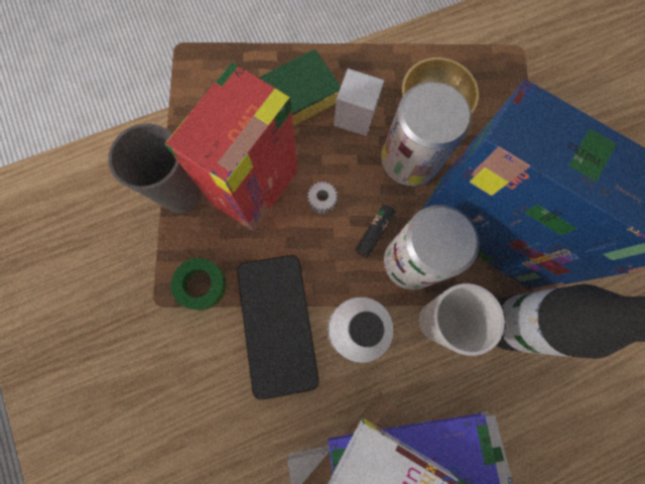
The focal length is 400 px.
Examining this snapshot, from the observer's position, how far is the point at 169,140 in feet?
1.07

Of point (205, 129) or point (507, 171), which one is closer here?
point (507, 171)

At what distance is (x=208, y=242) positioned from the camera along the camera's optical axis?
0.47m

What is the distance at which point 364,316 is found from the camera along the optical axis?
33.9cm

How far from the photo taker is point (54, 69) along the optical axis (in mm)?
1274

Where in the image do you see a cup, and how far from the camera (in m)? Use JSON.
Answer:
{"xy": [151, 164], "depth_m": 0.440}

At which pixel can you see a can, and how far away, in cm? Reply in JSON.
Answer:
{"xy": [431, 248], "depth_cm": 35.2}

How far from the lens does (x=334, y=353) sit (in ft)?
1.47

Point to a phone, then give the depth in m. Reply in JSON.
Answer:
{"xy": [277, 328], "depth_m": 0.445}

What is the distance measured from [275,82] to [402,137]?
183mm

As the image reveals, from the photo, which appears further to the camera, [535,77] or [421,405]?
[535,77]

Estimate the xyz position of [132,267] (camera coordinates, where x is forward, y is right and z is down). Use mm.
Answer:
(464, -221, 30)

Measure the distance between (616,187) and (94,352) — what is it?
0.51 meters

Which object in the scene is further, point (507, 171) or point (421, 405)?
point (421, 405)

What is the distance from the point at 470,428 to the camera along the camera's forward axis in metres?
0.34

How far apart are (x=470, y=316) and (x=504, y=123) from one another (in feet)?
0.70

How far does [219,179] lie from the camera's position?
0.32 metres

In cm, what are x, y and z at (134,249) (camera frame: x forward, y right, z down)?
(46.9, -22.1, 0.9)

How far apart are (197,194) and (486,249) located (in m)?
0.34

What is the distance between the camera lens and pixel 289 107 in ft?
1.15
